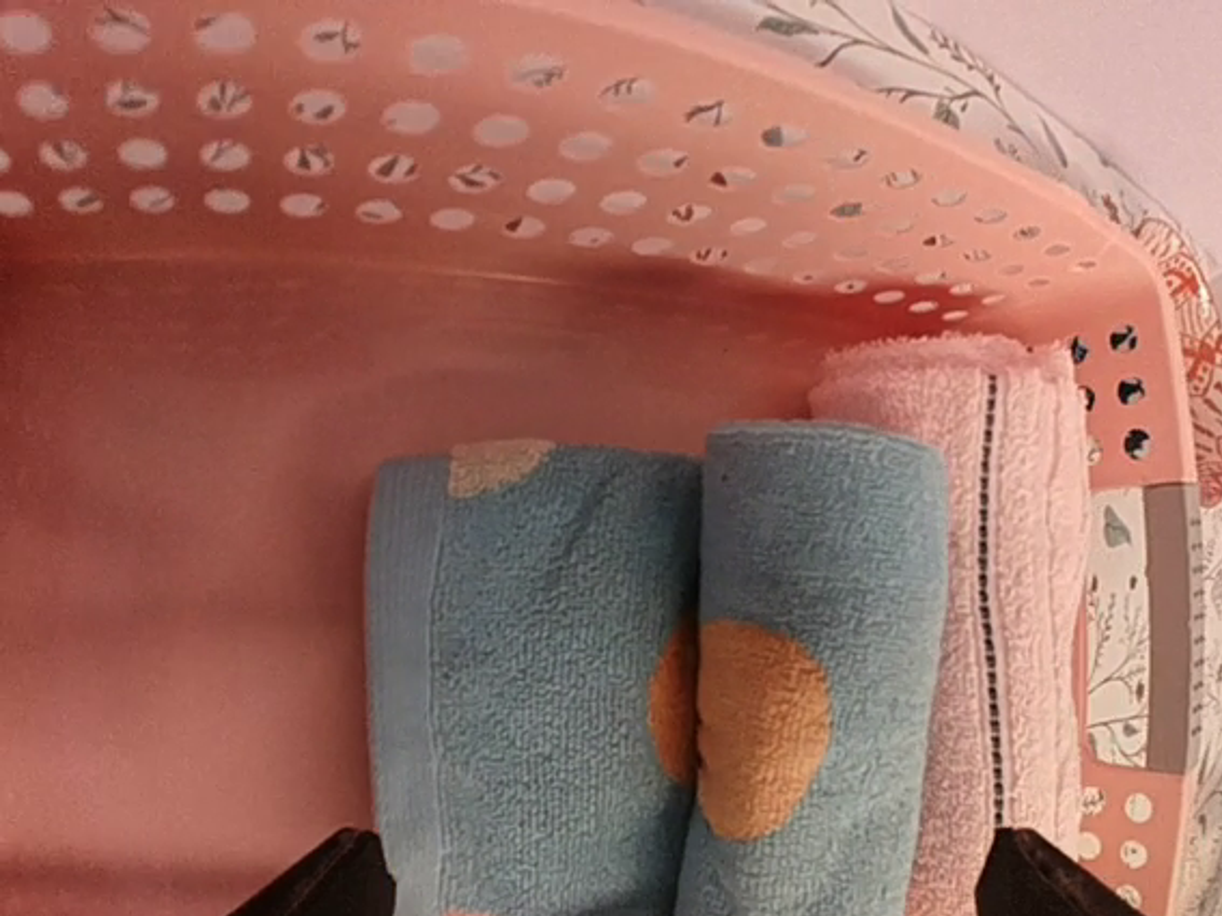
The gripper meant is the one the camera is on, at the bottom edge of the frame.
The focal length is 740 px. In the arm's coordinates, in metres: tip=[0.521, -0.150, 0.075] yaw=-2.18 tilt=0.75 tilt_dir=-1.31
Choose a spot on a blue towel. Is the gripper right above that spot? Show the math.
Blue towel: at (533, 565)
Spot straight below the gripper: (566, 801)
Error right in the image ≈ -0.005 m
Error up in the image ≈ 0.045 m
Image right, in the arm's axes = (cos(yaw), sin(yaw)) = (cos(-2.18), sin(-2.18)) = (-0.572, -0.820)
Image up, in the arm's axes = (-sin(yaw), cos(yaw)) = (0.820, -0.572)
Move = error right * image right + error up * image up = -0.005 * (-0.572, -0.820) + 0.045 * (0.820, -0.572) = (0.040, -0.022) m
New position = tip + move = (0.521, -0.150) + (0.040, -0.022) = (0.561, -0.172) m
Distance to move = sqrt(0.040^2 + (-0.022)^2) = 0.046 m
Lined up (within 0.02 m)? 0.046 >= 0.02, so no
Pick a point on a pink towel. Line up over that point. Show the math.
Pink towel: at (994, 404)
Spot straight below the gripper: (566, 801)
Error right in the image ≈ 0.091 m
Error up in the image ≈ 0.082 m
Image right, in the arm's axes = (cos(yaw), sin(yaw)) = (cos(-2.18), sin(-2.18)) = (-0.572, -0.820)
Image up, in the arm's axes = (-sin(yaw), cos(yaw)) = (0.820, -0.572)
Move = error right * image right + error up * image up = 0.091 * (-0.572, -0.820) + 0.082 * (0.820, -0.572) = (0.015, -0.122) m
New position = tip + move = (0.521, -0.150) + (0.015, -0.122) = (0.536, -0.272) m
Distance to move = sqrt(0.015^2 + (-0.122)^2) = 0.123 m
Already lined up (within 0.02 m)? 0.123 >= 0.02, so no
